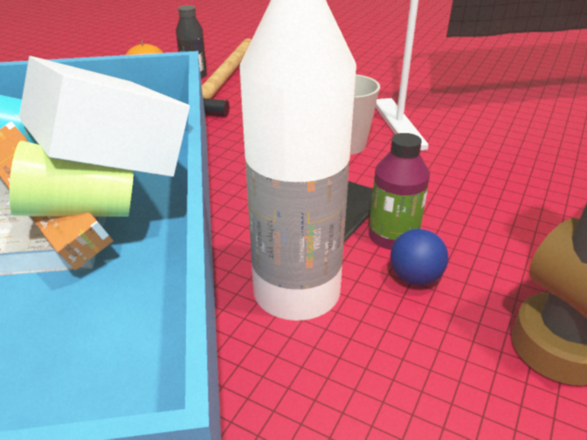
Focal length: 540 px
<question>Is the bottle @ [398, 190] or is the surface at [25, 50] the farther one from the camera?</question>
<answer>The surface at [25, 50].</answer>
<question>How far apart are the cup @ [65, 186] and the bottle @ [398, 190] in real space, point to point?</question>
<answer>324mm.</answer>
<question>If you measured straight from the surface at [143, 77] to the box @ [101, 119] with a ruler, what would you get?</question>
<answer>292mm.</answer>
